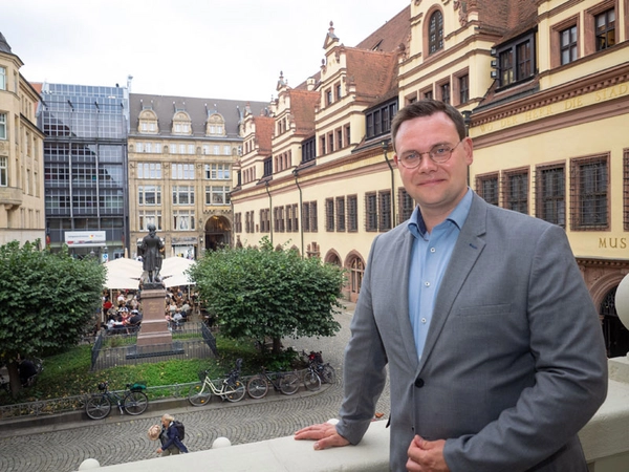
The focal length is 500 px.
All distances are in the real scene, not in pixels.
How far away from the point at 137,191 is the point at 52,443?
59.2m

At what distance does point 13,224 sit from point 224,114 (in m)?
43.7

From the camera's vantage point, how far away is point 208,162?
230 feet

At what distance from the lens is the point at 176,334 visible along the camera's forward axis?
22.2 metres

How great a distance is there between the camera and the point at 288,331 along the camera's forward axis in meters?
15.4

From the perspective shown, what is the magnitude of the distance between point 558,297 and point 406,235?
28.1 inches

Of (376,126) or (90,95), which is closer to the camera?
(376,126)

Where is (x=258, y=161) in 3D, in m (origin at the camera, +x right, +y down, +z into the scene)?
(-5.28, -7.06, 47.53)

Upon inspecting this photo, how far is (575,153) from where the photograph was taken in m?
15.5

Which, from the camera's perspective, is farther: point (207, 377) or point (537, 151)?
point (537, 151)

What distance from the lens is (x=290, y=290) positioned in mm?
15234

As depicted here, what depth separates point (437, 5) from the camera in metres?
22.0

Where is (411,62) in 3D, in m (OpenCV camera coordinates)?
(4.58, -8.20, 23.84)

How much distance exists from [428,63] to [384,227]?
8.45 metres

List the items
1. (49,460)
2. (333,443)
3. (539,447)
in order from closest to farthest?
1. (539,447)
2. (333,443)
3. (49,460)

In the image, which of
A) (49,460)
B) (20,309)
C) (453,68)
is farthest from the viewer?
(453,68)

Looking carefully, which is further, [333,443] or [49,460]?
[49,460]

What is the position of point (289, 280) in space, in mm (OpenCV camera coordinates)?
(-753, 1362, 15430)

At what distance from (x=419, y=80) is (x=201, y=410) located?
17.2 meters

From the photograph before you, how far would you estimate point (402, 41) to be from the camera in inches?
1266

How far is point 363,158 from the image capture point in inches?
1117

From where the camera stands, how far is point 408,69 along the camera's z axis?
24.0m

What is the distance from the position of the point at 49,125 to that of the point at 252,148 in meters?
31.4
